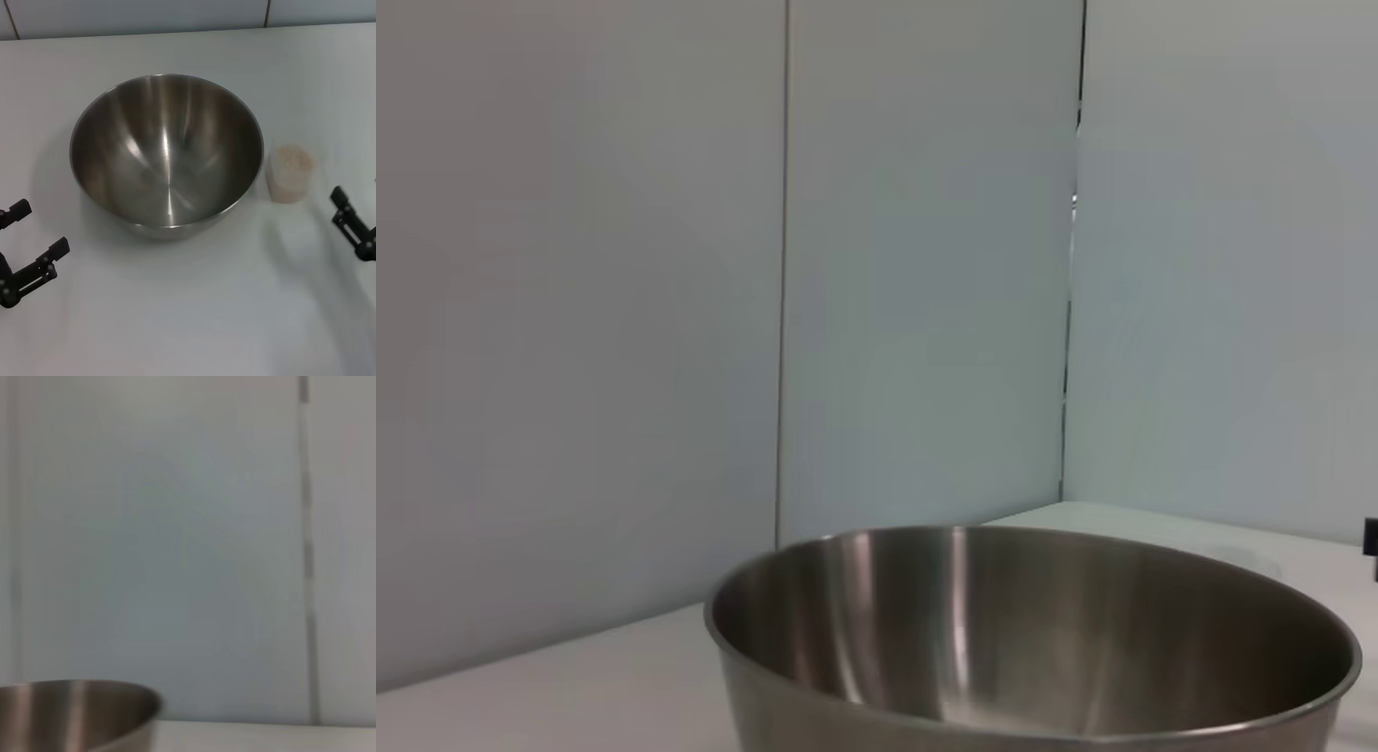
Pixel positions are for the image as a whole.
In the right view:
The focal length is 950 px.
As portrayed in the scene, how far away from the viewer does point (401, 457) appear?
46.5cm

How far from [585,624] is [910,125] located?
440 millimetres

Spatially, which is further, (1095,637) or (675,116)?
(675,116)

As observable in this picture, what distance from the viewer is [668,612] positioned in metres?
0.593

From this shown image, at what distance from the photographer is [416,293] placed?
464 millimetres

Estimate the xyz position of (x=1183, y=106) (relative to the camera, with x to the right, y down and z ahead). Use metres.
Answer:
(0.290, -0.252, 0.883)

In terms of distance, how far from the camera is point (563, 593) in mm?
537

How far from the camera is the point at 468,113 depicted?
479mm

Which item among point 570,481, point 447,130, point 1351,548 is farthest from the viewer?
point 1351,548

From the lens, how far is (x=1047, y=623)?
16.39 inches

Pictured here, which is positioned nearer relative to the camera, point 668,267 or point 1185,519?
point 668,267

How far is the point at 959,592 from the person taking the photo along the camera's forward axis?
420 mm

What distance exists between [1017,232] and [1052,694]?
21.59 inches

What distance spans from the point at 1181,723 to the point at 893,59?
1.739ft

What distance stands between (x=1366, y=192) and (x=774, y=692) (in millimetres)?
711

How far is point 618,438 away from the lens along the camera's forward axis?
21.96 inches

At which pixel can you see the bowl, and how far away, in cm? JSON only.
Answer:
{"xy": [1035, 643], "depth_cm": 41.4}

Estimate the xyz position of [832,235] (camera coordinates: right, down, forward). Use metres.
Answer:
(-0.025, -0.104, 0.687)
